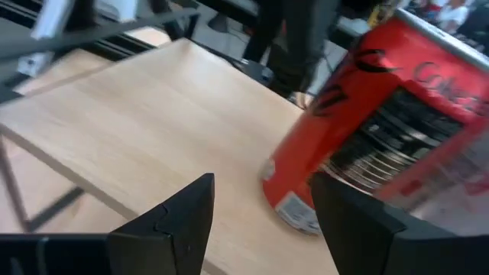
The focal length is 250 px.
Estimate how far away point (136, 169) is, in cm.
14.8
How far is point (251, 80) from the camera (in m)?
0.276
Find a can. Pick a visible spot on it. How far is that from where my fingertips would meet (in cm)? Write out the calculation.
Where the fingertips would meet: at (266, 181), depth ≈ 10.9 cm
Can: at (399, 98), depth ≈ 9.6 cm
Forward = object depth − fingertip depth = 9.6 − 10.9 = -1.3 cm
Right of the fingertips ≈ 5.1 cm
Down from the fingertips ≈ -3.4 cm
Straight-line distance = √(forward² + right² + down²) = √((-1.3)² + 5.1² + (-3.4)²) = 6.3 cm
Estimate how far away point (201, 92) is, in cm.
22.4
